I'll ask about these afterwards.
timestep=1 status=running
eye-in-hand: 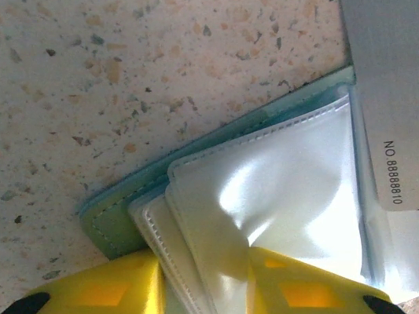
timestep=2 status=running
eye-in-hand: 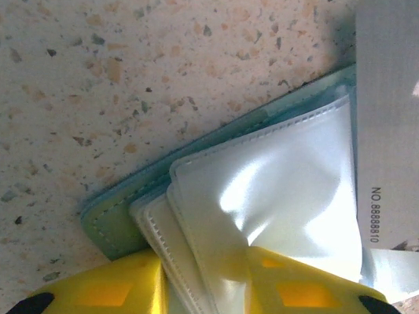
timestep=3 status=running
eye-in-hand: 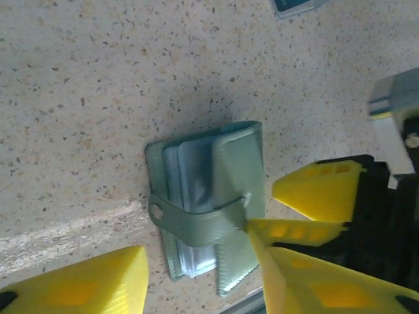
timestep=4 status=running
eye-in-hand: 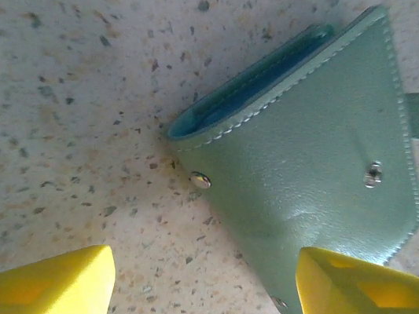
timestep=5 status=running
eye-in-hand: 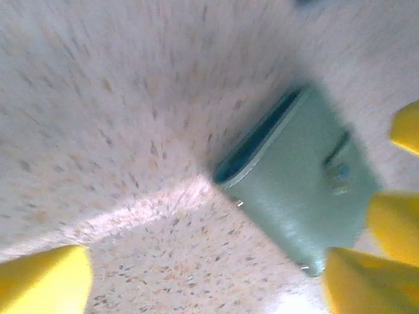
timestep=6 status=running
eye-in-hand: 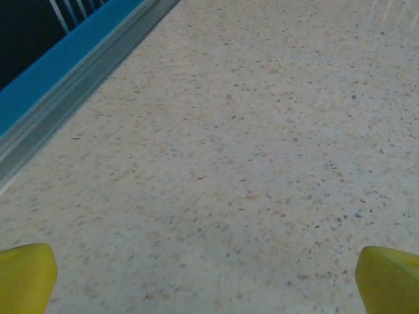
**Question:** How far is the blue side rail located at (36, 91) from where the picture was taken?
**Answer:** roughly 32.9 centimeters

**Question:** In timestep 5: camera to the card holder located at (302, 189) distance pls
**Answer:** roughly 17.6 centimeters

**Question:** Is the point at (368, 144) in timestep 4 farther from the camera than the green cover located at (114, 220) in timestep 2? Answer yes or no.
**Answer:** yes

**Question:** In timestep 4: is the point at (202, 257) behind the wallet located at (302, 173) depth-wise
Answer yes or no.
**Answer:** yes

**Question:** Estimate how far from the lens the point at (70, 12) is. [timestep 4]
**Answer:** roughly 7.6 centimeters

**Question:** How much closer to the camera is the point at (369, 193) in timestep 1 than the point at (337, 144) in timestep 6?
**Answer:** 12.8 centimeters

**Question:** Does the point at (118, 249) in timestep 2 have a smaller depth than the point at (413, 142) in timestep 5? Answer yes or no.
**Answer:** yes

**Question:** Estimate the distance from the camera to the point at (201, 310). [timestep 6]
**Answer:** roughly 16.7 centimeters

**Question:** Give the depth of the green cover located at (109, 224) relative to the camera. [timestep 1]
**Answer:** roughly 8.3 centimeters

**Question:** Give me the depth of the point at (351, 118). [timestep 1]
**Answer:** roughly 8.7 centimeters

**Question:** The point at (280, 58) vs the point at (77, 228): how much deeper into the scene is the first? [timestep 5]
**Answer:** roughly 2.8 centimeters

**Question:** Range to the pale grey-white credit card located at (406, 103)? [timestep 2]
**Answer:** roughly 8.5 centimeters

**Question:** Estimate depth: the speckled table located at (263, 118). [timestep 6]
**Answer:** roughly 24.8 centimeters

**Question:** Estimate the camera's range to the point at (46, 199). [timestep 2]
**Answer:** roughly 7.5 centimeters

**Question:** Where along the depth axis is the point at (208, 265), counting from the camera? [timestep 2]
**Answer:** roughly 8.7 centimeters

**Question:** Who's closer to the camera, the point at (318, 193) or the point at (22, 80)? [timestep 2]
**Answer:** the point at (22, 80)

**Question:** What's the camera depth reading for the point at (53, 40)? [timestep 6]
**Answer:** roughly 35.6 centimeters

